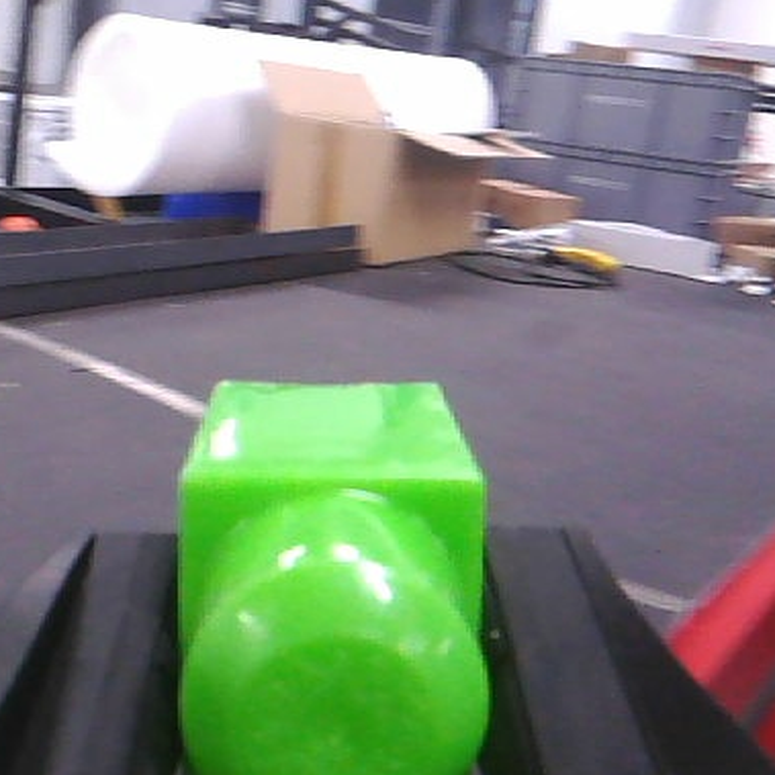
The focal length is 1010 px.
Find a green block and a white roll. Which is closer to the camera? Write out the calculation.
Green block: at (330, 532), depth ≈ 9.6 cm
White roll: at (172, 109), depth ≈ 195.0 cm
Comparison: 9.6 < 195.0
Closer: green block
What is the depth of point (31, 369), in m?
1.10
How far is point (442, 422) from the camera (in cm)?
12.0
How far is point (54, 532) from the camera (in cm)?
74.1
